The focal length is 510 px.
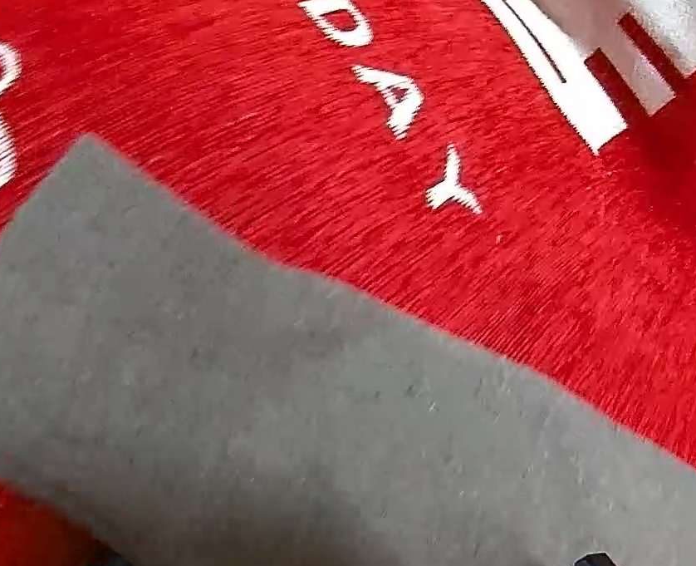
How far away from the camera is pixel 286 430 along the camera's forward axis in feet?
0.361

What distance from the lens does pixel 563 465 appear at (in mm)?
135

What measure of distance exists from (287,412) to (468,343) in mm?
58

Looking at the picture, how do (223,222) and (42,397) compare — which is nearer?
(42,397)

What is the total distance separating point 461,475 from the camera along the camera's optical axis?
12.1cm

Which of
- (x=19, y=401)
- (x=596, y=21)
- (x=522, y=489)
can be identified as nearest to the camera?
(x=19, y=401)

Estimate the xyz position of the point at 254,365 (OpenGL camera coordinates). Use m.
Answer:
(-0.021, -0.018, -0.115)

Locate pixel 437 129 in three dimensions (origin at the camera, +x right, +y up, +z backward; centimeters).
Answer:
(3.2, 5.7, -18.1)

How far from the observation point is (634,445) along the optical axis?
0.151 metres

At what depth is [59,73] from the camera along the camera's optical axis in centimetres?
12.5

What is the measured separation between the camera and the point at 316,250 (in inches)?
5.38

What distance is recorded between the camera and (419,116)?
0.588 feet

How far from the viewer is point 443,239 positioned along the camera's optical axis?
0.159m

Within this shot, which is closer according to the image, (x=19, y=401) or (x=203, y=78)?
(x=19, y=401)

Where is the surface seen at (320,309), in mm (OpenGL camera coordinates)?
(-7, -7, -128)

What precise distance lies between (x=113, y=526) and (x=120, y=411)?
0.95 inches

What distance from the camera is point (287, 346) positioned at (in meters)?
0.120

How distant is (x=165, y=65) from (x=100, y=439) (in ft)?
0.357

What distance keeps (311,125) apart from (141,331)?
82 millimetres

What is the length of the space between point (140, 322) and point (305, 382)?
1.59 inches

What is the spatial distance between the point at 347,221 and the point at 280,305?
0.114 feet

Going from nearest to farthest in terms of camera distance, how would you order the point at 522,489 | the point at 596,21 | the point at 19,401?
the point at 19,401 → the point at 522,489 → the point at 596,21

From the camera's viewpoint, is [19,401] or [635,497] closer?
[19,401]
